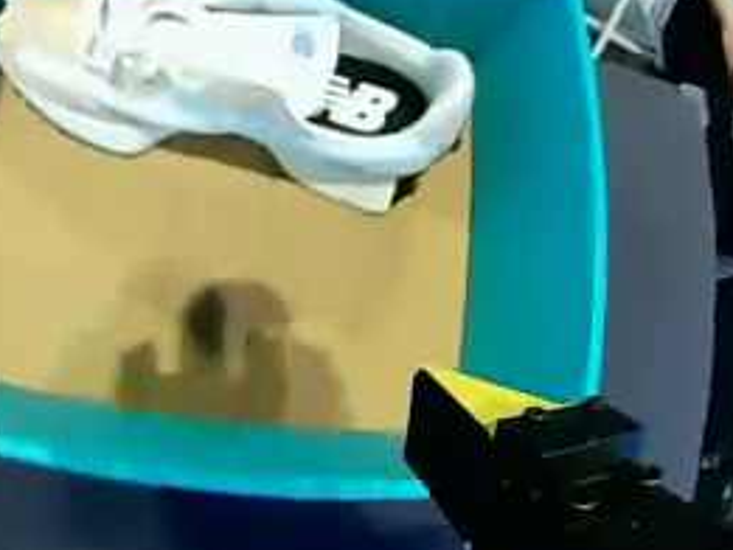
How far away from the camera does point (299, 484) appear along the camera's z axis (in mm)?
237

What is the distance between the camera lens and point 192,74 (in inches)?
10.53

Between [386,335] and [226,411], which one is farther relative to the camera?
[386,335]

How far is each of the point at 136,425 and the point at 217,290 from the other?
0.343 feet

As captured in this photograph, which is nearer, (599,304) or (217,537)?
(599,304)

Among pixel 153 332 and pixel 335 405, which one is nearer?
pixel 153 332

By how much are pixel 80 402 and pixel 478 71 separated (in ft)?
1.206

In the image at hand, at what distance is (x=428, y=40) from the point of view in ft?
1.399

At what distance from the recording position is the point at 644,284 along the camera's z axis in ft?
1.661

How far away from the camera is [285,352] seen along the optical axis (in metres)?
0.375

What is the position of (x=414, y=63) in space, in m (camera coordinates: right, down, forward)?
(0.032, -0.123, 0.336)

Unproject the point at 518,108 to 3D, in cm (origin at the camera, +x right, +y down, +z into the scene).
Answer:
(10.7, -10.7, 38.4)

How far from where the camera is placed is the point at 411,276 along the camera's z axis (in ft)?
1.350

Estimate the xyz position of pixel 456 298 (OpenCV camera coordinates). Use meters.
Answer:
(0.065, 0.018, 0.424)

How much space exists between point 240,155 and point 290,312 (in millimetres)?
108

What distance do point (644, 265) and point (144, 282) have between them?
42.8 centimetres

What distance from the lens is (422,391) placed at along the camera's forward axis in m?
0.125

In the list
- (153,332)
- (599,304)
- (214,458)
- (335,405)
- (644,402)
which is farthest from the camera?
(644,402)

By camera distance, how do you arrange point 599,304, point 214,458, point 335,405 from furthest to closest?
1. point 335,405
2. point 599,304
3. point 214,458

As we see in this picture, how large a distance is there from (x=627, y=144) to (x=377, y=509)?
0.383 metres

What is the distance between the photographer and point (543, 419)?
0.096 metres

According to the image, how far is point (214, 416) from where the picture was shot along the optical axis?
356 mm

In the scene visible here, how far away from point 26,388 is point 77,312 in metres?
0.059
